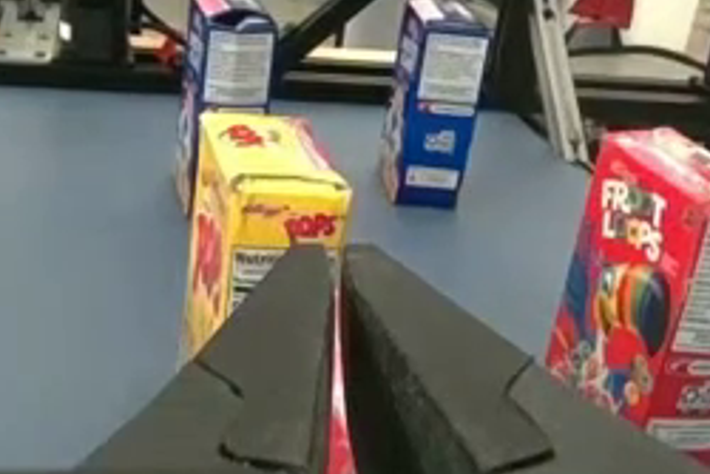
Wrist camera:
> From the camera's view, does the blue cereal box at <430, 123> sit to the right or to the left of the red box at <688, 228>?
Left.
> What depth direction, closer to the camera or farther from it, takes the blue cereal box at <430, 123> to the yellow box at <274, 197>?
Closer.
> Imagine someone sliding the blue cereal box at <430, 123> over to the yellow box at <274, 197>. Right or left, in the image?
Left.
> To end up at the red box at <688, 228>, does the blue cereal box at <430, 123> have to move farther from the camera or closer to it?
Closer.
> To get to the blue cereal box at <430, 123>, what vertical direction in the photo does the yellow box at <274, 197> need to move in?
Up.
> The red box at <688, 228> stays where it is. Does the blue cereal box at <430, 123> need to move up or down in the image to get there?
Down.
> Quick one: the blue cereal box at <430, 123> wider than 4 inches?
No.
